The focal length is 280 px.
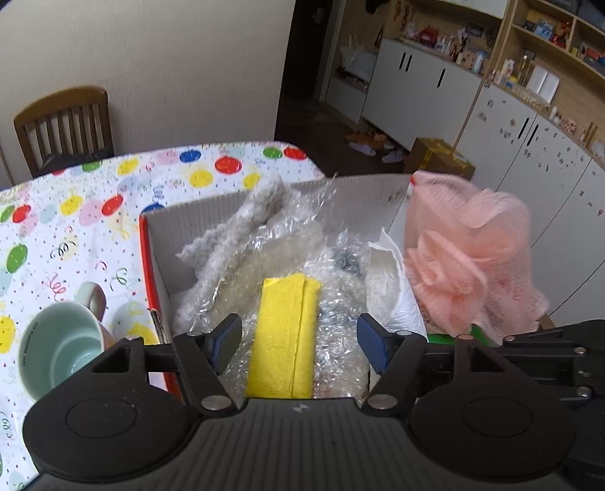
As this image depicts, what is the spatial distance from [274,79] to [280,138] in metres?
1.006

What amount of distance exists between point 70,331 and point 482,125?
74.01 inches

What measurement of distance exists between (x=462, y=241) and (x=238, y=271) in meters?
0.140

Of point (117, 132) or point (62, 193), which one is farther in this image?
point (117, 132)

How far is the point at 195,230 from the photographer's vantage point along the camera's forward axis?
0.215 m

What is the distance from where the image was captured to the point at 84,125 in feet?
2.380

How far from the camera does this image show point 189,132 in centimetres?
102.3

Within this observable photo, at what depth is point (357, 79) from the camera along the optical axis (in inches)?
87.17

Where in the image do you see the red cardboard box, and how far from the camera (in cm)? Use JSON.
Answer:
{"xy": [145, 264], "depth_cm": 15.6}

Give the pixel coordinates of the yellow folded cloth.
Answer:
(284,336)

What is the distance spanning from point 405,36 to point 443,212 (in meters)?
2.429

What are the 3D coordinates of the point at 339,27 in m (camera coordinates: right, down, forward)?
(0.377, -2.126, 2.040)

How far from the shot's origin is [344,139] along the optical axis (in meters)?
2.181

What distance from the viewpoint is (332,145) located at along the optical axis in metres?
2.066

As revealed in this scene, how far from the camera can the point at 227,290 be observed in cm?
18.0

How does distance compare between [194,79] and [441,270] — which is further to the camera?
[194,79]

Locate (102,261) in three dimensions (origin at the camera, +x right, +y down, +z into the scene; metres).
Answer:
(-0.222, 0.011, 0.263)

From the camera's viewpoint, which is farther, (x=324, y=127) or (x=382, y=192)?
(x=324, y=127)

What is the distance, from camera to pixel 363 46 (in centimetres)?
207.3
